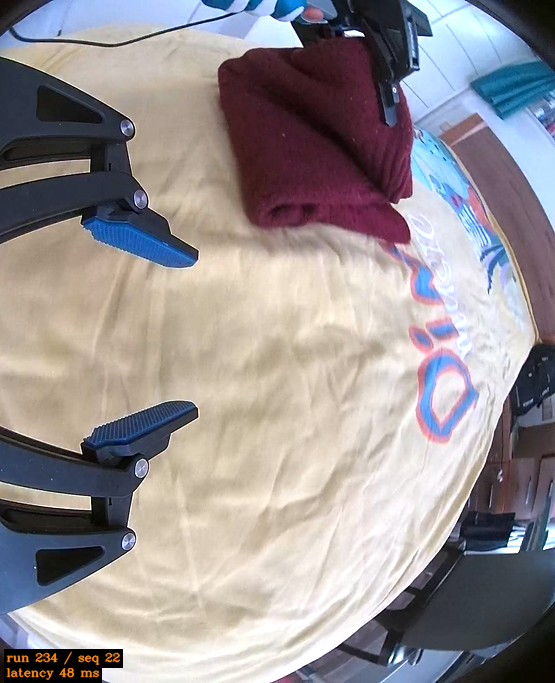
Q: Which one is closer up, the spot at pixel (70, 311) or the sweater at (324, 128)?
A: the spot at pixel (70, 311)
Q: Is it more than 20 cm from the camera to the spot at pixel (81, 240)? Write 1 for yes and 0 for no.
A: 0
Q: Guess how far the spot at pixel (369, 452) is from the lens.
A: 19.0 cm
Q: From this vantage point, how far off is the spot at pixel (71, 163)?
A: 13.6 cm
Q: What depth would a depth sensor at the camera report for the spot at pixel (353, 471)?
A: 17.8 cm
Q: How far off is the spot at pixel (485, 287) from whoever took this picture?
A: 60.7 cm
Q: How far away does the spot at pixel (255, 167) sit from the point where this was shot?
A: 18.8 cm
